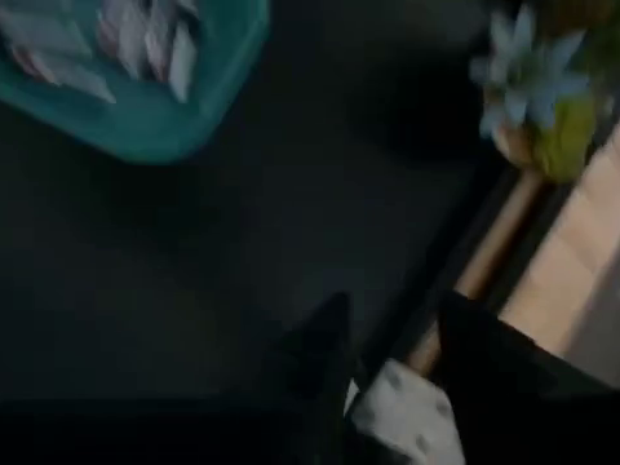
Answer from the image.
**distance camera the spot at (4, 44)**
about 19.5 cm

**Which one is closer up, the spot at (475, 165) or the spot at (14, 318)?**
the spot at (14, 318)

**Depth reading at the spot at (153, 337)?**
about 25.0 cm

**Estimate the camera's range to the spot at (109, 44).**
about 22.4 cm

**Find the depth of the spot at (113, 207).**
about 23.5 cm

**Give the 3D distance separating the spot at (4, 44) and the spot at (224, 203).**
about 12.0 cm

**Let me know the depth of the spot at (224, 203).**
about 25.5 cm

